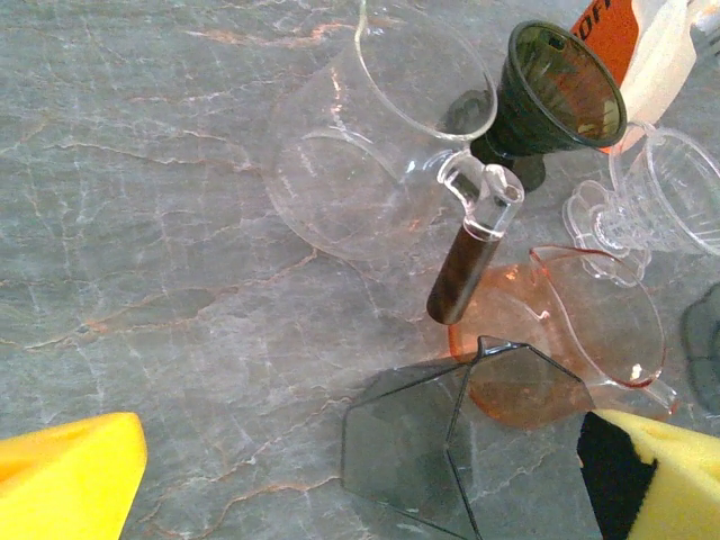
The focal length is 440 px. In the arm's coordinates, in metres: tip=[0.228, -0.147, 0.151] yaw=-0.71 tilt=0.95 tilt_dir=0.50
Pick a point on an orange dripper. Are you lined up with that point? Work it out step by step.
Orange dripper: pixel (585, 326)
Spot straight below the gripper: (231, 451)
Gap right in the picture ≈ 0.169 m
Gap up in the picture ≈ 0.063 m
Picture right, in the arm's axes = (cos(yaw), sin(yaw)) = (cos(-0.71), sin(-0.71)) = (0.758, -0.652)
Picture up, in the arm's axes = (-sin(yaw), cos(yaw)) = (0.652, 0.758)
Move = gap right × picture right + gap up × picture up = 0.169 × (0.758, -0.652) + 0.063 × (0.652, 0.758) = (0.169, -0.062) m
New position = tip + move = (0.228, -0.147) + (0.169, -0.062) = (0.397, -0.209) m
Distance to move = √(0.169² + (-0.062)²) = 0.180 m
Lined up (within 0.02 m)? 0.180 ≥ 0.02, so no
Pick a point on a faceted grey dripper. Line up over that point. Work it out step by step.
Faceted grey dripper: pixel (428, 450)
Spot straight below the gripper: (231, 451)
Gap right in the picture ≈ 0.058 m
Gap up in the picture ≈ 0.000 m
Picture right, in the arm's axes = (cos(yaw), sin(yaw)) = (cos(-0.71), sin(-0.71)) = (0.758, -0.652)
Picture up, in the arm's axes = (-sin(yaw), cos(yaw)) = (0.652, 0.758)
Move = gap right × picture right + gap up × picture up = 0.058 × (0.758, -0.652) + 0.000 × (0.652, 0.758) = (0.044, -0.038) m
New position = tip + move = (0.228, -0.147) + (0.044, -0.038) = (0.272, -0.185) m
Distance to move = √(0.044² + (-0.038)²) = 0.058 m
Lined up before moving (within 0.02 m)? 0.058 ≥ 0.02, so no
